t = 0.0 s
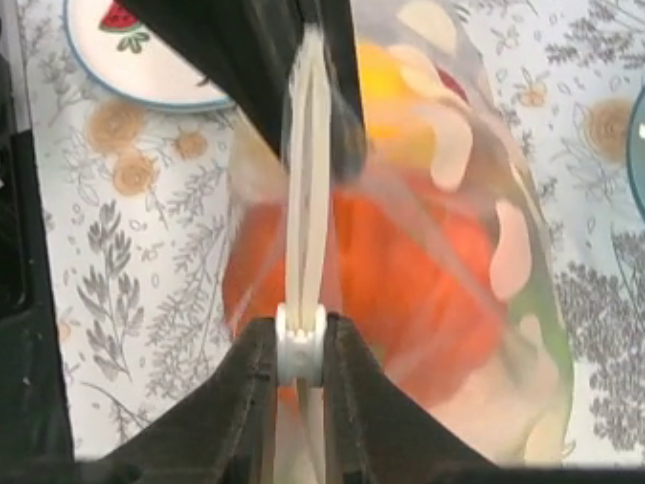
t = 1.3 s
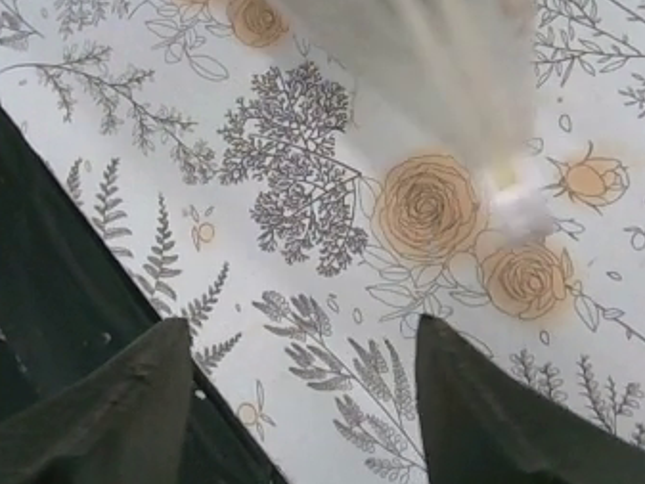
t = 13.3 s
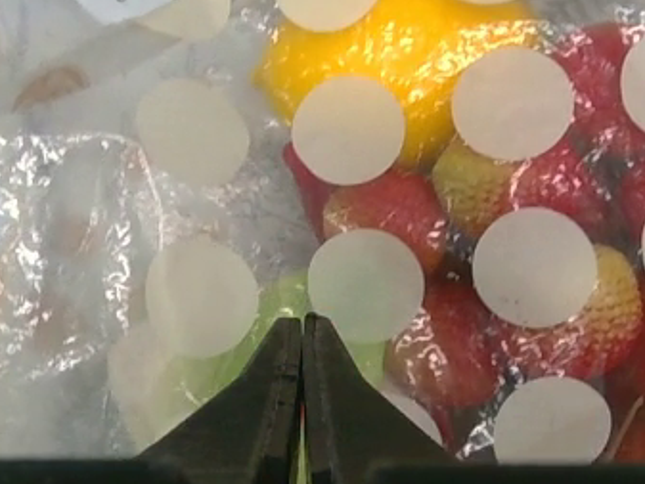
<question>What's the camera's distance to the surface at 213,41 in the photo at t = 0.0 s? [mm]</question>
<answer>159</answer>
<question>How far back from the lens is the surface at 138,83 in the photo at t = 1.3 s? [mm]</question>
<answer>320</answer>
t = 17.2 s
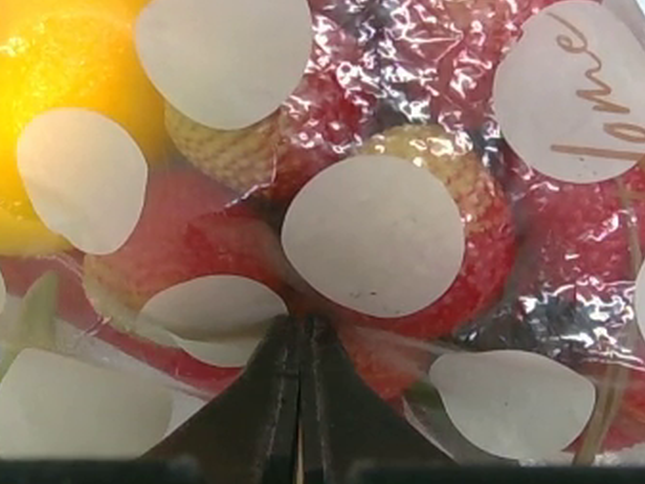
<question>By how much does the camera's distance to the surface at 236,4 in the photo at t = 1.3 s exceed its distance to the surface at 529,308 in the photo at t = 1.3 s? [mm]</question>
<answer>53</answer>
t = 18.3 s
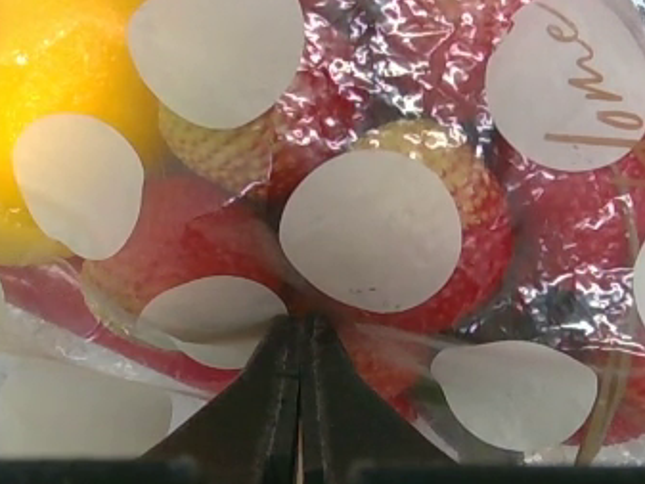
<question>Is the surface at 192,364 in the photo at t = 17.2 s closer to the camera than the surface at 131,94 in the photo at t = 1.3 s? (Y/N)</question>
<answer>Y</answer>
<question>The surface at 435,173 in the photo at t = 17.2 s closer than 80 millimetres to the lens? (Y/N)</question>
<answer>N</answer>
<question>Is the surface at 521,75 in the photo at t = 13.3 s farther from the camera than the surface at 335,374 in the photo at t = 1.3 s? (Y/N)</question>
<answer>N</answer>
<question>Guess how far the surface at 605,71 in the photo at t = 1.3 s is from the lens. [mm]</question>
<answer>250</answer>
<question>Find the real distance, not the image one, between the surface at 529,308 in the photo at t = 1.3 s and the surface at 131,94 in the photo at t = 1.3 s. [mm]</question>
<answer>187</answer>
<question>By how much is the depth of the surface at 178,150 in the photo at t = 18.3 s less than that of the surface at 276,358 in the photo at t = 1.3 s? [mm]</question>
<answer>157</answer>
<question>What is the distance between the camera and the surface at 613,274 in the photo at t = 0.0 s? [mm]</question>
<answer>383</answer>
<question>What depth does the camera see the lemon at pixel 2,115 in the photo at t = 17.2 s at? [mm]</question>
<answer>132</answer>
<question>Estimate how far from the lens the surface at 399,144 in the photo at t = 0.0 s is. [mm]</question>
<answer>190</answer>
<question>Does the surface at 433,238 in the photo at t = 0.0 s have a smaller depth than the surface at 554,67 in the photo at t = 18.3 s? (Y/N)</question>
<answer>N</answer>
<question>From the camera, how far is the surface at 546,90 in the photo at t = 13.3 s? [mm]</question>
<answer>187</answer>
